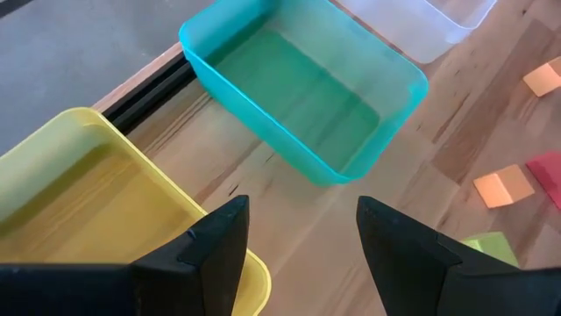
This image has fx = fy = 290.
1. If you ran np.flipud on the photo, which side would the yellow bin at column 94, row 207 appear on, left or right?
Left.
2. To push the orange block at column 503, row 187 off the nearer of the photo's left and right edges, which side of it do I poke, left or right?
Left.
